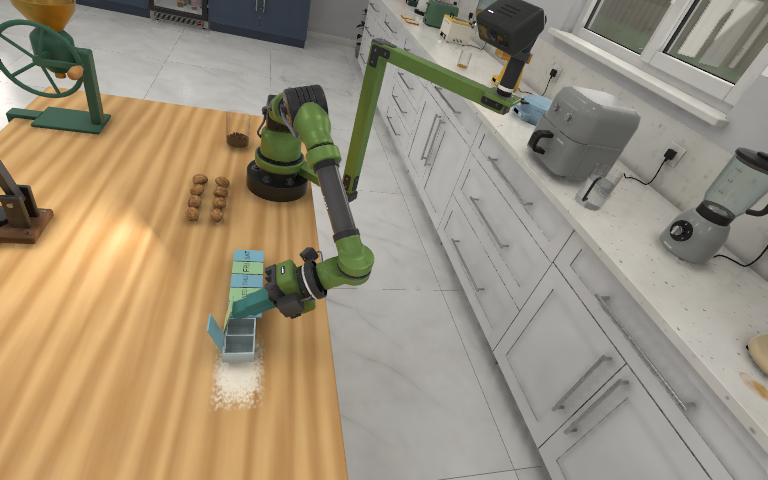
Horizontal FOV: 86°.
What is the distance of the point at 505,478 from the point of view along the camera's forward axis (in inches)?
63.34

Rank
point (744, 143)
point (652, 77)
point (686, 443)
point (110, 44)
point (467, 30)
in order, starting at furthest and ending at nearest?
point (110, 44), point (467, 30), point (652, 77), point (744, 143), point (686, 443)

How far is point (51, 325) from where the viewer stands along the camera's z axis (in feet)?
2.294

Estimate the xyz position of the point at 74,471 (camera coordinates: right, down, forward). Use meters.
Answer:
(-0.415, 0.311, 0.551)

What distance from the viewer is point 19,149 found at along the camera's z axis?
3.375 ft

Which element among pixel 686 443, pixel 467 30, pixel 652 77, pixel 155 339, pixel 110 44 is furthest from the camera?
pixel 110 44

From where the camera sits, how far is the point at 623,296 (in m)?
1.281

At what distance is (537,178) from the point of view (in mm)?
1649

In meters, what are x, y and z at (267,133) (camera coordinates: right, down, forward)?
(-0.298, -0.272, 1.051)

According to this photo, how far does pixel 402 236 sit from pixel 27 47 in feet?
11.676

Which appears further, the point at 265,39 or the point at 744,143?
the point at 265,39

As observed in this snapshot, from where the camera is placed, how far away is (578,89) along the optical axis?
5.284 ft

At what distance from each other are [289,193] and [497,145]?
124.4cm

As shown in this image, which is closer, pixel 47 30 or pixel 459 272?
pixel 47 30

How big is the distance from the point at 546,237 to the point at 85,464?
1.536m

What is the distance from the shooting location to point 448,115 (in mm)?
2534

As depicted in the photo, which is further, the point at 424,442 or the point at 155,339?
the point at 424,442

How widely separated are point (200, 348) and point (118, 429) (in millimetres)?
167

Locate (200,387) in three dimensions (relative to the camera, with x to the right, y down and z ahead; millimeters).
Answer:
(-303, 244, 680)

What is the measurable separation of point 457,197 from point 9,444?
209.7 cm

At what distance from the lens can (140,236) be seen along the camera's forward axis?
2.964 ft

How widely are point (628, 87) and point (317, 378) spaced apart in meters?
2.082

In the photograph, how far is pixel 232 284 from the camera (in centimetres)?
82.5
